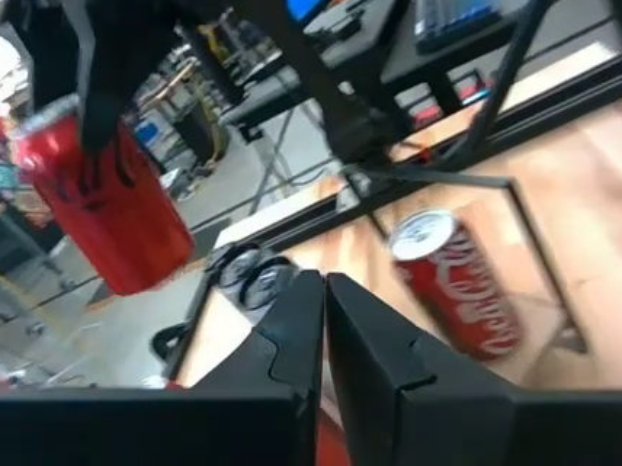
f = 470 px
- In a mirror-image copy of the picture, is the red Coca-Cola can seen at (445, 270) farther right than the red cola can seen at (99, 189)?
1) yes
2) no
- 2) no
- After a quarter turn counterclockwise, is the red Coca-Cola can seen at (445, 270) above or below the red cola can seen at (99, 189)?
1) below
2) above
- 2) above
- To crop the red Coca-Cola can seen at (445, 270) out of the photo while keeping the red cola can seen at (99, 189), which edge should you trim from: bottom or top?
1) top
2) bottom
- 2) bottom
